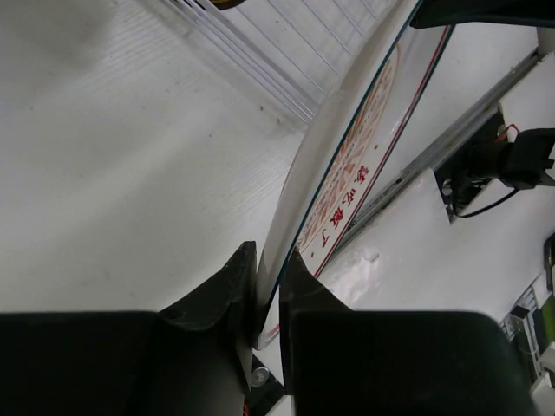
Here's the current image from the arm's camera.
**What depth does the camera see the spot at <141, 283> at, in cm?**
~37 centimeters.

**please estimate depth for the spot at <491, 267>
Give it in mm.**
~733 millimeters.

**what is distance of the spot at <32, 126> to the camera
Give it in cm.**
~30 centimeters.

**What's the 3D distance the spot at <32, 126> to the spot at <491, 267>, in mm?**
~831 millimeters.

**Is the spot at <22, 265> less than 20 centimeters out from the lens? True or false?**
False.

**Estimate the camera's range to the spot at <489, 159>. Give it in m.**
~0.56 meters.

